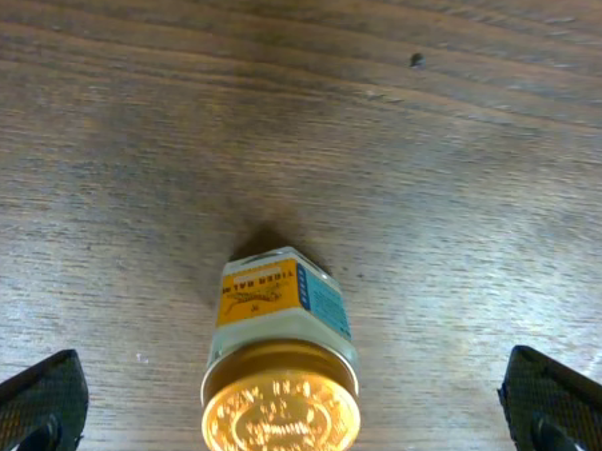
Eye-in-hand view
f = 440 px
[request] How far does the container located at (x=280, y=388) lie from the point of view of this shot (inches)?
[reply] 3.8 inches
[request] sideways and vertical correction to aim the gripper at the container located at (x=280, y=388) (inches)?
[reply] left: 0.1 inches, down: 0.2 inches
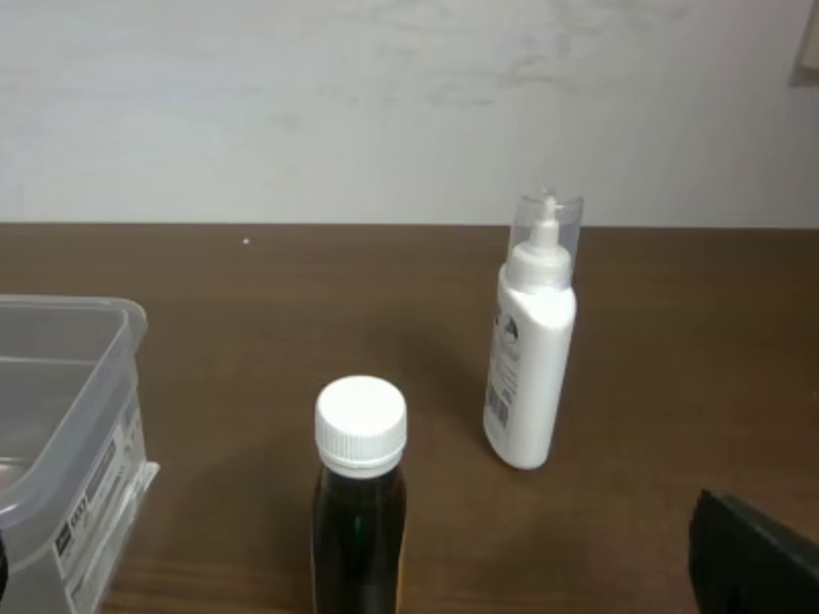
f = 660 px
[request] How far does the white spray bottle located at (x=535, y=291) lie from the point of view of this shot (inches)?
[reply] 11.6 inches
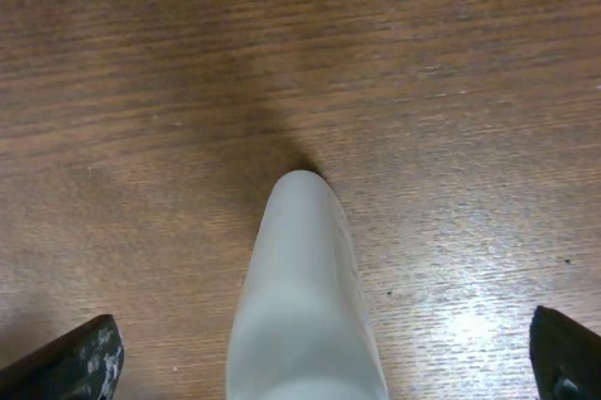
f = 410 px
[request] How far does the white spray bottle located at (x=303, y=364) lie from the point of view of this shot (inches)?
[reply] 2.8 inches
